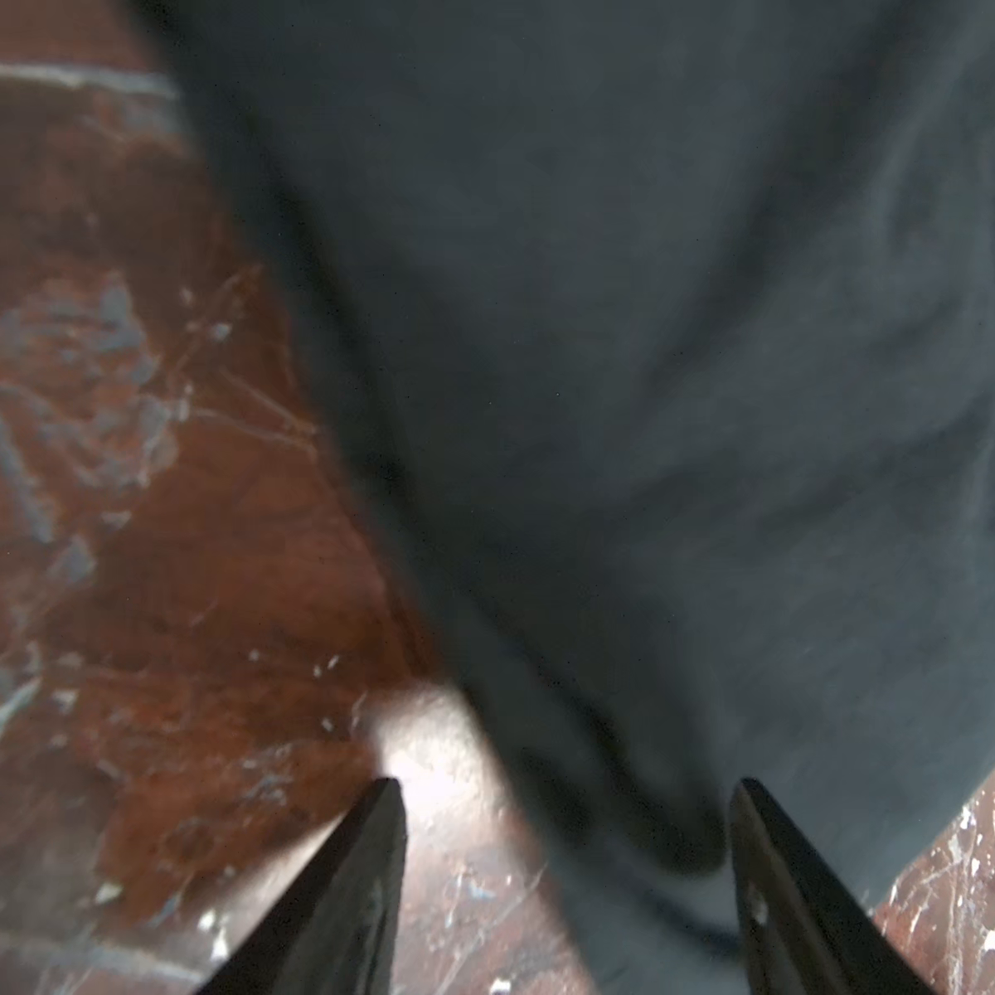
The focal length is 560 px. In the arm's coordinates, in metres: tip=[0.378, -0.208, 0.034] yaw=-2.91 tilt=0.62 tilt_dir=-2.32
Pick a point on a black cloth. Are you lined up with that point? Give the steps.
Black cloth: pixel (706, 267)
Going straight down, the gripper lands at: (511, 748)
Error right in the image: about 0.026 m
Error up in the image: about 0.086 m
Image right, in the arm's axes = (cos(yaw), sin(yaw)) = (cos(-2.91), sin(-2.91)) = (-0.973, -0.230)
Image up, in the arm's axes = (-sin(yaw), cos(yaw)) = (0.230, -0.973)
Move = error right * image right + error up * image up = 0.026 * (-0.973, -0.230) + 0.086 * (0.230, -0.973) = (-0.006, -0.090) m
New position = tip + move = (0.378, -0.208) + (-0.006, -0.090) = (0.372, -0.298) m
Distance to move = sqrt((-0.006)^2 + (-0.090)^2) = 0.090 m
Lined up (within 0.02 m)? 0.090 >= 0.02, so no
